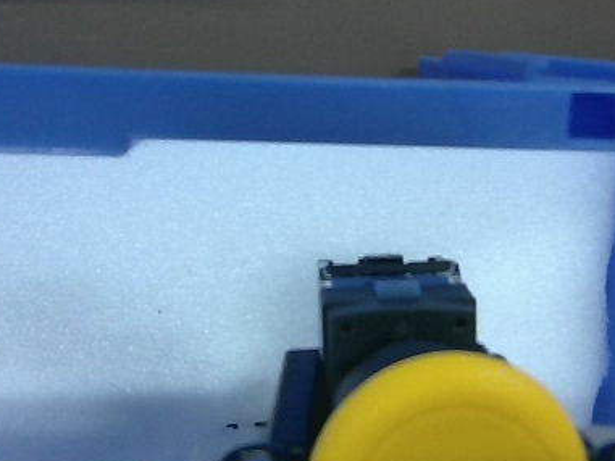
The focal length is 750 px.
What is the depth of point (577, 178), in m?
0.250
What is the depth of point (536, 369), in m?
0.255
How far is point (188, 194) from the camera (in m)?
0.239
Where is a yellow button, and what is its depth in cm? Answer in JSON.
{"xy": [447, 431], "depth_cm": 11.5}
